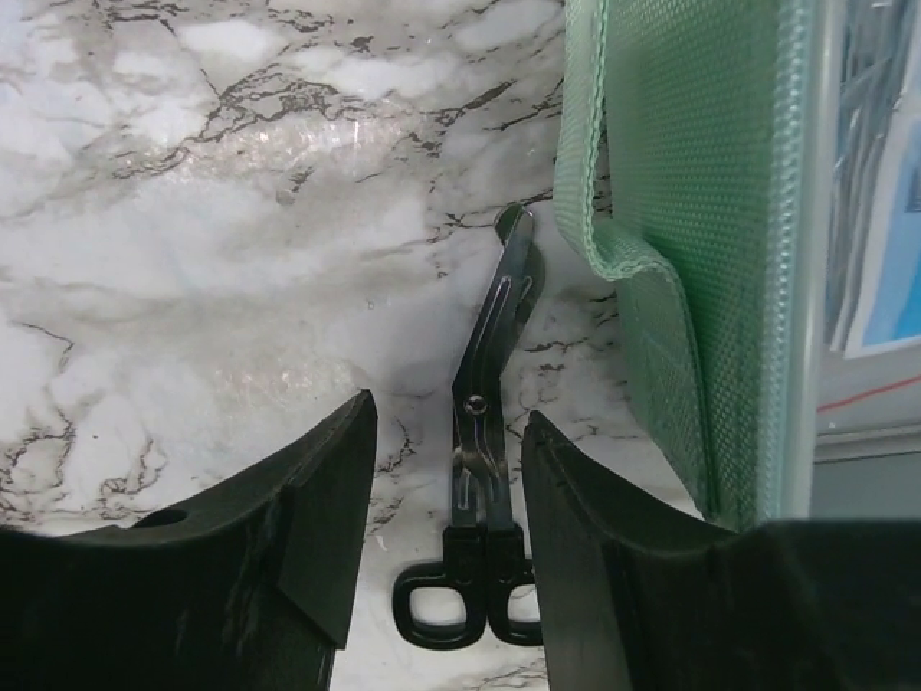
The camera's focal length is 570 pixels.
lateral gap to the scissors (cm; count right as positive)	+1.3
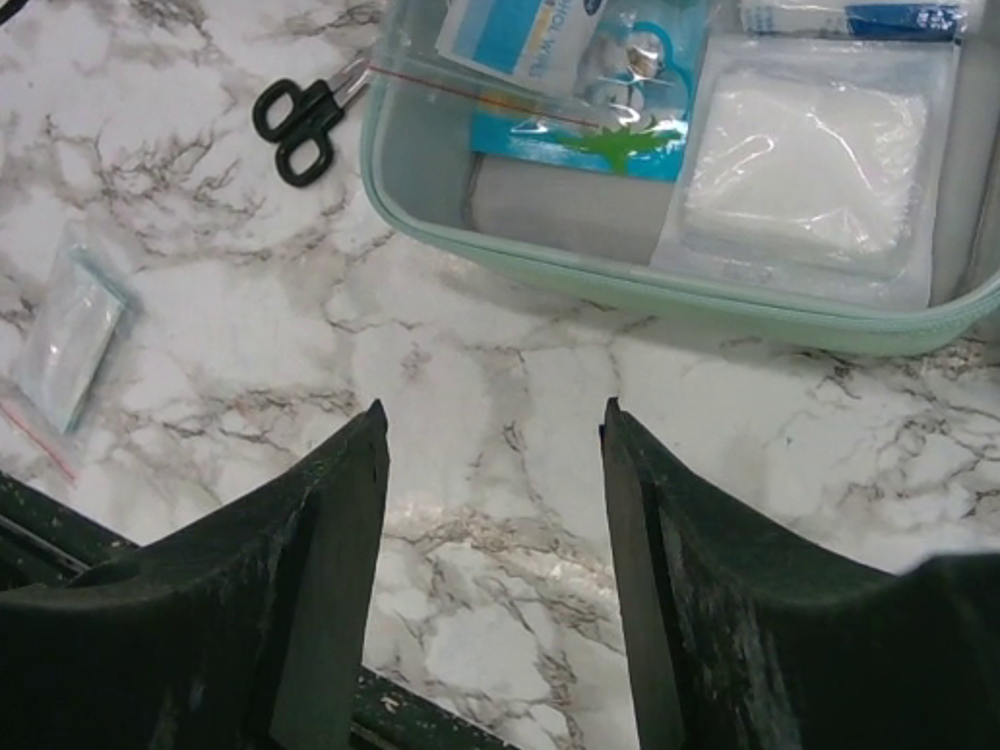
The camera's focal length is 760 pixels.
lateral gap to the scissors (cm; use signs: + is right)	-10.2
